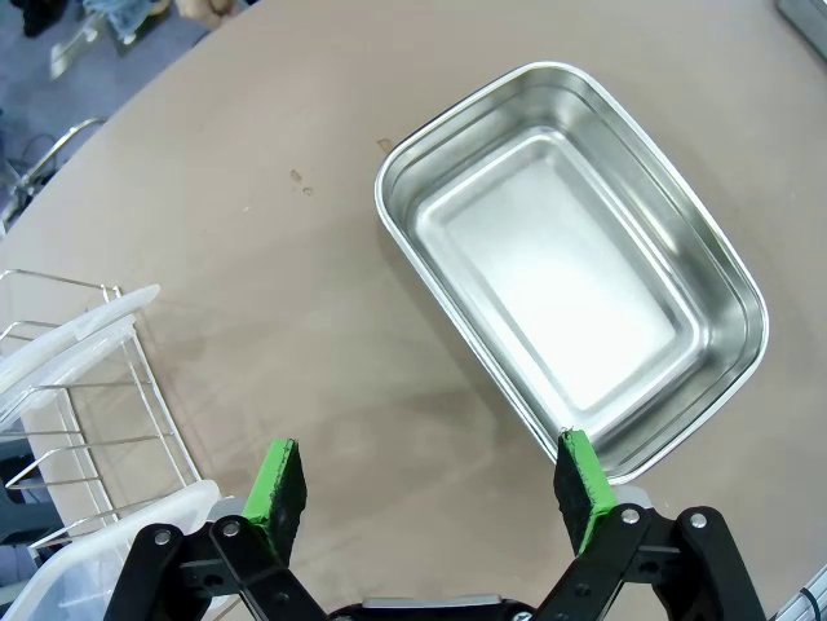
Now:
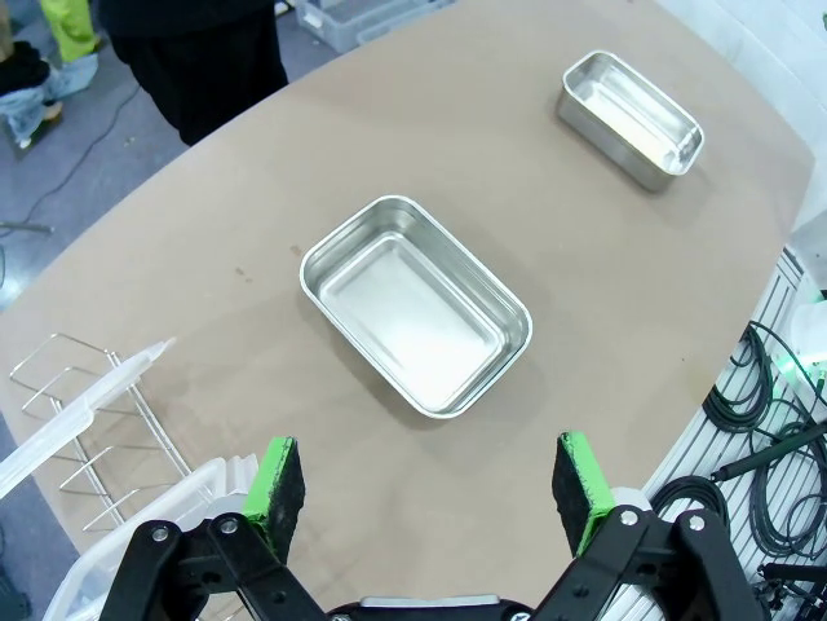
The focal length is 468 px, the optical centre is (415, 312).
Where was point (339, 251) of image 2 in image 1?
[454, 152]
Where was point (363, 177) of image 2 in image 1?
[503, 43]
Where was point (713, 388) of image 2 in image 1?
out of view
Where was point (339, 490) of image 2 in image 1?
[405, 538]
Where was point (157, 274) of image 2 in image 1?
[182, 177]
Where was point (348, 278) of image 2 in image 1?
[466, 198]
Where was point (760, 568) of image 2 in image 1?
out of view
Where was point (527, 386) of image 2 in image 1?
[725, 416]
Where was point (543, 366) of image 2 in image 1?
[752, 387]
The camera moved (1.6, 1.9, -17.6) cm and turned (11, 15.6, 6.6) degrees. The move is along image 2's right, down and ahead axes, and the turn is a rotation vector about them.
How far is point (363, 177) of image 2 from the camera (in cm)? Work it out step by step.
In image 1: (503, 43)
Lens distortion: too large to triangulate
Estimated depth ≈ 47.5 cm
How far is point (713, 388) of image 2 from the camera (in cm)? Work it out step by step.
In image 1: out of view, so can't triangulate
Estimated depth ≈ 57.7 cm
